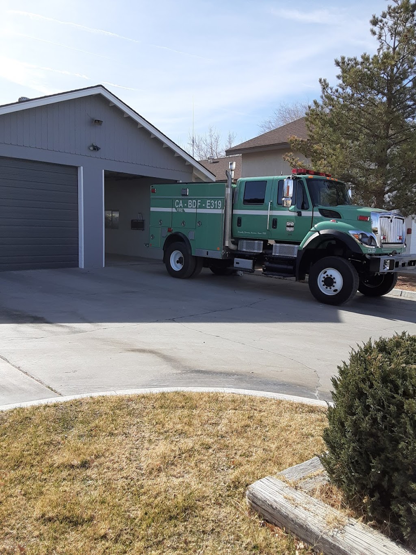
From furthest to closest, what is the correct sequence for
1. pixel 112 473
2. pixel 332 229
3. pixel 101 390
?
pixel 332 229, pixel 101 390, pixel 112 473

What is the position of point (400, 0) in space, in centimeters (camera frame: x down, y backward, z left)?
(-794, -1314, -553)

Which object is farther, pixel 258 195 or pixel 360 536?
pixel 258 195

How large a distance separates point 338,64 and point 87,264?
1013 cm

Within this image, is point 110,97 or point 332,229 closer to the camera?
point 332,229

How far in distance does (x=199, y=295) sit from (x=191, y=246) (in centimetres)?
244

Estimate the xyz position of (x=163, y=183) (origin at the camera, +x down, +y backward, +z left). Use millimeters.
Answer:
(-4023, -19547, 1916)

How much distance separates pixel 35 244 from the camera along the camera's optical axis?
551 inches

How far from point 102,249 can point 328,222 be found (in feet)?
27.0

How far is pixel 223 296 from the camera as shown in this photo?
11.0m

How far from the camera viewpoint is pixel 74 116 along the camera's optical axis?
1426cm

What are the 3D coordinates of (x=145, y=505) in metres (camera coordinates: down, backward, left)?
(1.43, -2.89, 0.40)

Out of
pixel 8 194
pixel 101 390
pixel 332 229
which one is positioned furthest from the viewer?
pixel 8 194

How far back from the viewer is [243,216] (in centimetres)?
1199

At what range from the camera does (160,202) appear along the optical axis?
1394 cm

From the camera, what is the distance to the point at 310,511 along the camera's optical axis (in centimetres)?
267

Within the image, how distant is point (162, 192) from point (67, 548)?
474 inches

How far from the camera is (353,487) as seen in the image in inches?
106

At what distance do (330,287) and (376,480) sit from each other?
7918 mm

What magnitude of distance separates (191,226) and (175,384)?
27.4 ft

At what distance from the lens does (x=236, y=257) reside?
12266mm

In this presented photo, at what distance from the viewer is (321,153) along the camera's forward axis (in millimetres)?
15180

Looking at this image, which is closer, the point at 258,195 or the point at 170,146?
the point at 258,195
